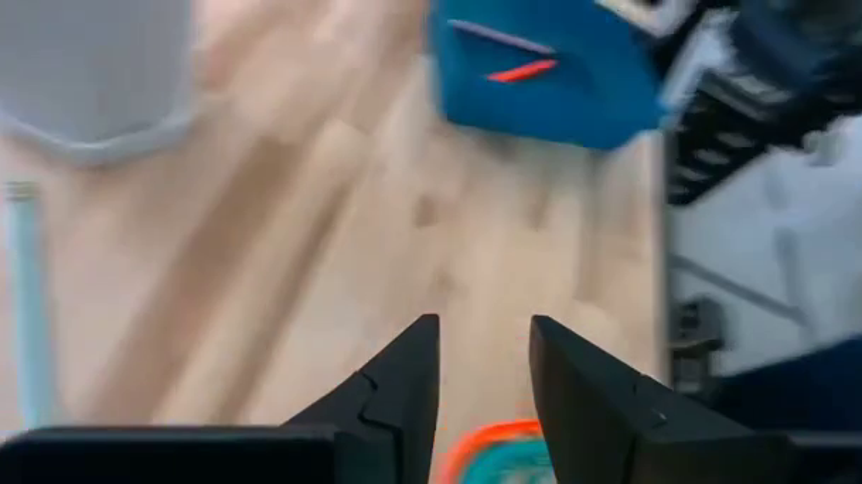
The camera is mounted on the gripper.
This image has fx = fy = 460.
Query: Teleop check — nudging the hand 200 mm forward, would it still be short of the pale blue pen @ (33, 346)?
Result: no
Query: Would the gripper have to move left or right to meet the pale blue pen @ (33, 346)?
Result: Left, as far as I can tell.
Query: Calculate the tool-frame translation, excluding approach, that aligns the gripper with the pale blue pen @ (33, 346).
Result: You'd move 248 mm left and 79 mm down.
